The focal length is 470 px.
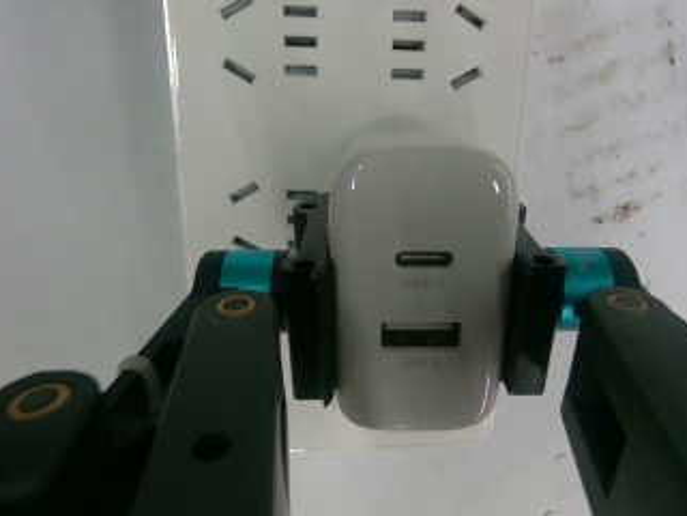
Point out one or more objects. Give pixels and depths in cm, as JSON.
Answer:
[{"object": "white USB charger", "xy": [417, 291], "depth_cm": 8.3}, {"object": "white power strip", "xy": [342, 97], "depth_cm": 11.1}]

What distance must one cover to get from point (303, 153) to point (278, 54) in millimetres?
23

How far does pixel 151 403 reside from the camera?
2.63 inches

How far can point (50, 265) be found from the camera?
5.94 inches

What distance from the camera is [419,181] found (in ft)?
0.260

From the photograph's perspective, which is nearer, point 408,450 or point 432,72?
point 432,72

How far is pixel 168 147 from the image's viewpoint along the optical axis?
142 mm

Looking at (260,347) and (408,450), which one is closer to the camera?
(260,347)

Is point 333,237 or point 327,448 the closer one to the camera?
point 333,237

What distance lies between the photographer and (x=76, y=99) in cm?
13.8

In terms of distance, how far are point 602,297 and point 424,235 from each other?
0.030 meters

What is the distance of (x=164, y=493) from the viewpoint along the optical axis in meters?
0.045

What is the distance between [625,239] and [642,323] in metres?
0.104

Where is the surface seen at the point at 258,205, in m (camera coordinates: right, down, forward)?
(-0.021, -0.013, 0.117)

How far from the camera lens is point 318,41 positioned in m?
0.107

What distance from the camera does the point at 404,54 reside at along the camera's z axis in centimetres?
10.8

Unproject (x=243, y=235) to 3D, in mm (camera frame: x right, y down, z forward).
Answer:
(-25, -6, 119)
